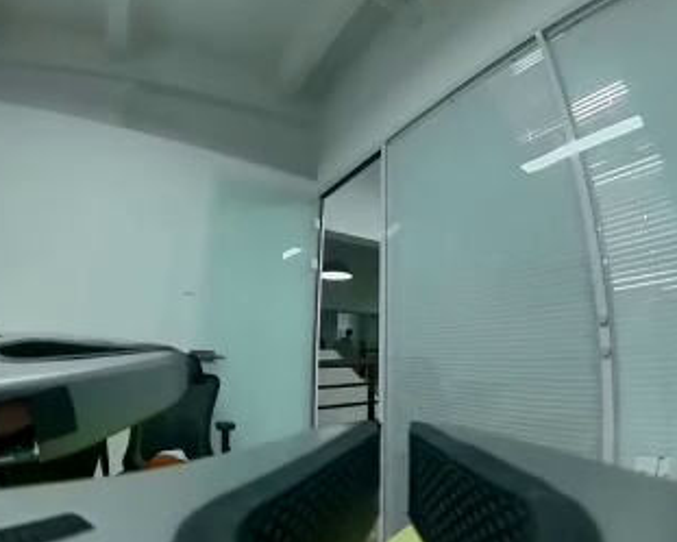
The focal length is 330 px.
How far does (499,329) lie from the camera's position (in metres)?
0.97

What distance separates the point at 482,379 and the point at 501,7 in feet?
4.93

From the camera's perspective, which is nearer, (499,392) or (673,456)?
(673,456)

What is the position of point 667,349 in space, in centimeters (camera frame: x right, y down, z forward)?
(76.5, 19.4, 53.6)

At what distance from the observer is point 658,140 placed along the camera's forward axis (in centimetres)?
57.2

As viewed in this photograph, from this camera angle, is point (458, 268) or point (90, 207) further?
point (90, 207)

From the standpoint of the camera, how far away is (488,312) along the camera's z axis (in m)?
1.01

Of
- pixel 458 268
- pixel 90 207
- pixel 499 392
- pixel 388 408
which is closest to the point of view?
pixel 499 392

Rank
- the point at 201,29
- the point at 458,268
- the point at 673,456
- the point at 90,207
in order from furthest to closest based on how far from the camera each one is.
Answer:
1. the point at 201,29
2. the point at 90,207
3. the point at 458,268
4. the point at 673,456

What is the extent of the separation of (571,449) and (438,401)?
0.51 m

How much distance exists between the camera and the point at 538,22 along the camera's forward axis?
886mm

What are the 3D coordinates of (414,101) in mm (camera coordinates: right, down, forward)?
(355, -838, 1468)

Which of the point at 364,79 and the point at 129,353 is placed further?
the point at 364,79

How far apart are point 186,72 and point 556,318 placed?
2.53 metres

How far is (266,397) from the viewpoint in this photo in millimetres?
1884

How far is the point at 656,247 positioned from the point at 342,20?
6.593ft

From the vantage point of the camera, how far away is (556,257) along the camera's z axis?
0.83 meters

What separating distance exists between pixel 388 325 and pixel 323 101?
1845 mm

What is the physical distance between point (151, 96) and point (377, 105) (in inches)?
56.74

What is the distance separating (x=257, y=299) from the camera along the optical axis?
1968 millimetres

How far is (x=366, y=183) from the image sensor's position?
197.7 centimetres

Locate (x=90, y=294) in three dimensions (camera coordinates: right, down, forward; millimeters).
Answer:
(-1327, 128, 1584)

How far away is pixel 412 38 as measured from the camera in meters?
1.54
